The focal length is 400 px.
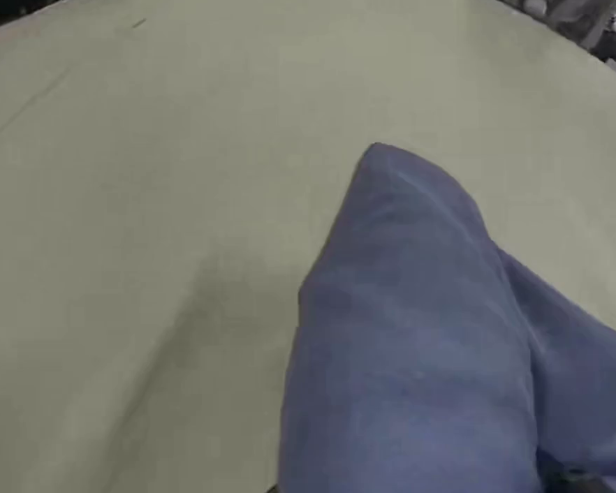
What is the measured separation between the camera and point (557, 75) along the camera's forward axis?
46.1 cm

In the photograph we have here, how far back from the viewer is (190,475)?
12.2cm

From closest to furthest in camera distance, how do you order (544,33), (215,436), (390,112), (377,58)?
(215,436) < (390,112) < (377,58) < (544,33)

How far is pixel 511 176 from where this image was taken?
0.847ft

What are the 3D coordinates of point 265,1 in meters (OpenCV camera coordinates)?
(-0.065, -0.262, 0.391)

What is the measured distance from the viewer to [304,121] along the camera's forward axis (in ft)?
0.827

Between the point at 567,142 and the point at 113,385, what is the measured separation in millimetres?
403

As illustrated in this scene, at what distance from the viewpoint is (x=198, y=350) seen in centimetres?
15.1

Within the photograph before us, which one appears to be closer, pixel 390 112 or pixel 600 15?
pixel 390 112

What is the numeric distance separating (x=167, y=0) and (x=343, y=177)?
0.313m

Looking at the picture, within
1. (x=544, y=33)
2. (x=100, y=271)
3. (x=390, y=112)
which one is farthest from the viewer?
(x=544, y=33)

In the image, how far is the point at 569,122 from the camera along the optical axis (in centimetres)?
35.5

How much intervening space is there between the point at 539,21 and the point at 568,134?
2.065 feet

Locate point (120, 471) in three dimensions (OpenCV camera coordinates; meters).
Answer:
(-0.072, 0.073, 0.119)

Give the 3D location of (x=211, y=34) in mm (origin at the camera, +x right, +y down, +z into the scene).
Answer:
(-94, -180, 318)

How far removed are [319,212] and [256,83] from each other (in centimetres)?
12.9

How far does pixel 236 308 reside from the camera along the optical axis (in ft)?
0.537

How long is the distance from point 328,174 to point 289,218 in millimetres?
42

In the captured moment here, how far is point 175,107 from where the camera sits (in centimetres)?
24.3

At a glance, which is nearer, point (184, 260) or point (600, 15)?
point (184, 260)

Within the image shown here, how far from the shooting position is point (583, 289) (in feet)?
0.653

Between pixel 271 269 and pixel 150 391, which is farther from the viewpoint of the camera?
pixel 271 269

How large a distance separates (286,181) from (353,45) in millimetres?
210
